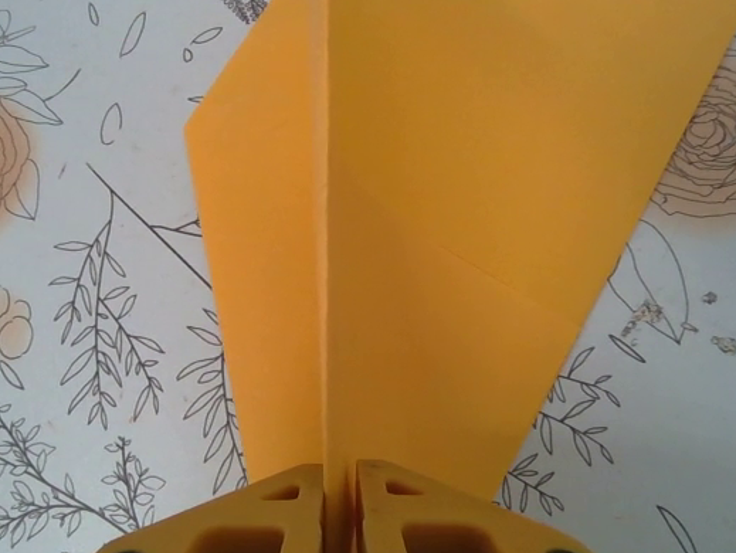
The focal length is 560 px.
Of the surface at (369, 552) and the surface at (129, 281), the shallower in depth is the surface at (369, 552).
Looking through the camera, the surface at (64, 243) is about 5.0 inches away.
The camera sees the surface at (560, 461) at a depth of 4.2 inches.
The surface at (129, 281) and the surface at (92, 258) sit about 0.4 inches from each other.
The surface at (92, 258) appears at a camera distance of 4.9 inches.
The surface at (416, 193) is at a depth of 4.6 inches.
The camera sees the surface at (572, 51) at a depth of 4.7 inches.
